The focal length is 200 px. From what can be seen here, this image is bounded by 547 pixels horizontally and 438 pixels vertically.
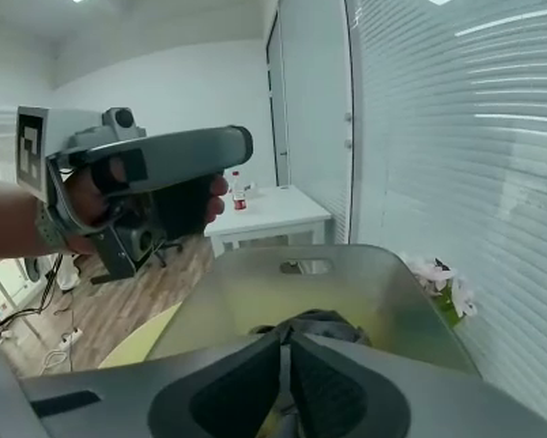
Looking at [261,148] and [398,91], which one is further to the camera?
[261,148]

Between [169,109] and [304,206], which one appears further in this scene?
[169,109]

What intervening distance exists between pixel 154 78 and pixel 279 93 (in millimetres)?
1692

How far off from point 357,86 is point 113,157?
2.499 feet

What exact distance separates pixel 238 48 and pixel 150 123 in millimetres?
1436

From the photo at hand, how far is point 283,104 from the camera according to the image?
164.1cm

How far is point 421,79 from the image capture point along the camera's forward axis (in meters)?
0.364

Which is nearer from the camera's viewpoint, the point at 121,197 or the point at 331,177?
the point at 121,197

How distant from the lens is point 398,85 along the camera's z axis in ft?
1.451

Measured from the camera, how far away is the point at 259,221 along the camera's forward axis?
947 mm

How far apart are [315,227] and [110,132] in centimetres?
91.7

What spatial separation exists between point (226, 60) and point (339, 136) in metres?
2.292

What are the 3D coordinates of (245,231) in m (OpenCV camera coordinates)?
(-0.125, 0.057, 0.914)

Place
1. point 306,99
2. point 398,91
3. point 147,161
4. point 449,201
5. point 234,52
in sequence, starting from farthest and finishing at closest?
1. point 234,52
2. point 306,99
3. point 398,91
4. point 449,201
5. point 147,161

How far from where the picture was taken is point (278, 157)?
241.2cm

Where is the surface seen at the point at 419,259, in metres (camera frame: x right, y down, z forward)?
(0.384, 0.103, 0.466)

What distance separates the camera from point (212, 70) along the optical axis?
7.238 feet

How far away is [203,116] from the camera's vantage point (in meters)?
2.373

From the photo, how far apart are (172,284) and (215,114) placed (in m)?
2.009

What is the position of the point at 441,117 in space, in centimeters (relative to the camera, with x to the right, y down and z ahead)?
(35.2, -22.1, 34.0)

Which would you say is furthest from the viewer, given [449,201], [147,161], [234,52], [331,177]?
[234,52]

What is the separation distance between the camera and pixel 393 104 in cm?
47.5

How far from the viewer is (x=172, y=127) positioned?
7.759ft
